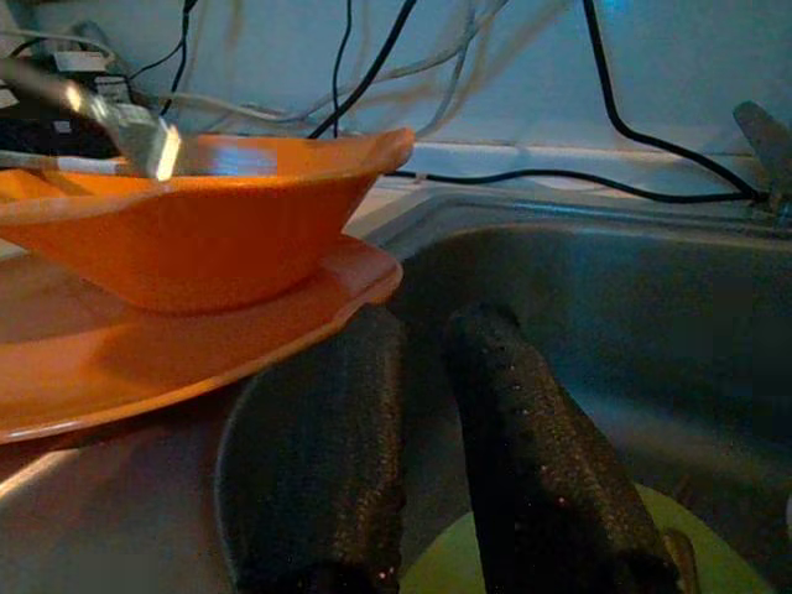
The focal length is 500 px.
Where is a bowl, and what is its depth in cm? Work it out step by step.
Position in the image: (186, 244)
Opposite edges: (20, 244), (355, 207)
Apparent size = √((355 − 20)² + (244 − 207)²) = 337 px
Real size ≈ 11.3 cm
Depth = focal length × real size / apparent size = 500 × 11.3 / 337 = 16.8 cm
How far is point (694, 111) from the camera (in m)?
0.392
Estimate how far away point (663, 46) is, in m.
0.381
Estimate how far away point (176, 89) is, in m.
0.604
